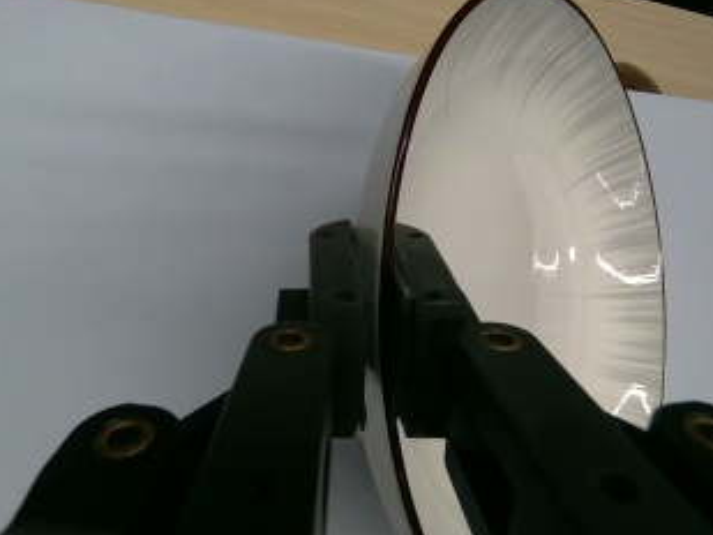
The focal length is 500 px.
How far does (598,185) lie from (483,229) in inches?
2.18

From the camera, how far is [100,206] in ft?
0.524

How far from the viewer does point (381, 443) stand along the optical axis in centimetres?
9.0

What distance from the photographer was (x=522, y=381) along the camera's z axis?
6.8 cm

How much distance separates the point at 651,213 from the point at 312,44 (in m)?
0.155

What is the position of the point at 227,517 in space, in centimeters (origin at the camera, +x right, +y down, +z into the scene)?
(-1.2, 2.4, 4.7)

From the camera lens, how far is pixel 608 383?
0.669 feet

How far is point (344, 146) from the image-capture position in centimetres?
19.9

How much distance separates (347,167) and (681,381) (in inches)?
7.02

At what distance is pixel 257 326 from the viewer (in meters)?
0.167

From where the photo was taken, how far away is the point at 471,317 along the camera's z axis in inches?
3.27

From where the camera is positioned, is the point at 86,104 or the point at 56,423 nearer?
the point at 56,423

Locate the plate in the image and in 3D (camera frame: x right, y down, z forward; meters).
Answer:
(536, 254), at (0.072, -0.005, 0.204)

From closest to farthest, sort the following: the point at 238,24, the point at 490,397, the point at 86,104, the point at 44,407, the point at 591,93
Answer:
the point at 490,397, the point at 44,407, the point at 86,104, the point at 591,93, the point at 238,24

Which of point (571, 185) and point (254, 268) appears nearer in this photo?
point (254, 268)

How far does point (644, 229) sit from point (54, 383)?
0.220 meters

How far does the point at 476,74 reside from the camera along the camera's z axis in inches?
6.65

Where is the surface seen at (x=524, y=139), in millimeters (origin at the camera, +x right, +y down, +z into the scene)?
(63, -48, 192)
